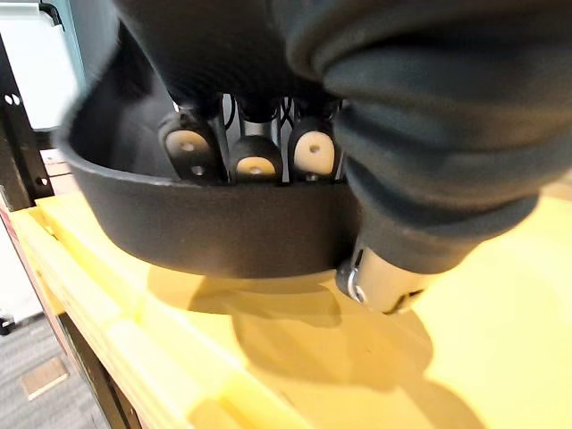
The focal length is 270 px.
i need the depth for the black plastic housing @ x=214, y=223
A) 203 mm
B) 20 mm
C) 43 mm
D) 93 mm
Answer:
D
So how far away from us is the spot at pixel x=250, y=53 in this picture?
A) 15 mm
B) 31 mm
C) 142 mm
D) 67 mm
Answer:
D
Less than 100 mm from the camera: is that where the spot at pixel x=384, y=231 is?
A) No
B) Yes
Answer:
B
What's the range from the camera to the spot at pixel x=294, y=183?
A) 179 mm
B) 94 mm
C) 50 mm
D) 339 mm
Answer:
B
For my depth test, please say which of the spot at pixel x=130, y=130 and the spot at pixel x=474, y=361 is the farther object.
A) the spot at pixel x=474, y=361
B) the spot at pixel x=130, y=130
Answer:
B
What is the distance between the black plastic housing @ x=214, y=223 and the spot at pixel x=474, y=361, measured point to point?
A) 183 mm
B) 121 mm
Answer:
B
